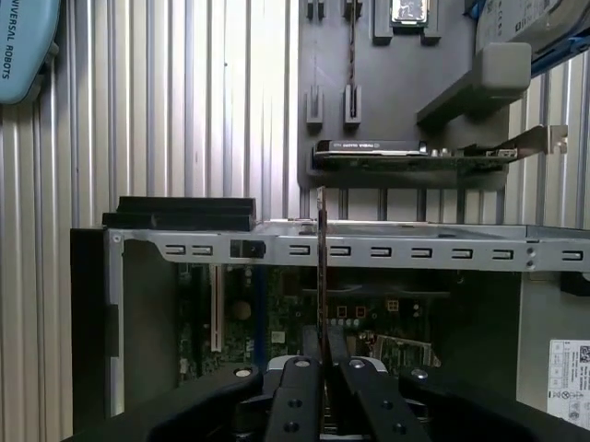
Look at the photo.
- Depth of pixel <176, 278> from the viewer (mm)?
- Estimated at 364 millimeters.
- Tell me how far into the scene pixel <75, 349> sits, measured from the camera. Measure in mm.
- That's 208 millimeters.
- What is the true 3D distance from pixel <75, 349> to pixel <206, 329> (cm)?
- My estimate is 15.9 centimeters.
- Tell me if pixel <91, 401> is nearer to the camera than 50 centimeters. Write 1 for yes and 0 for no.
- 1
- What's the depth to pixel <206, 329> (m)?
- The depth is 0.359 meters.
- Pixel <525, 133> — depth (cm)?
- Roughly 26.4 centimeters.
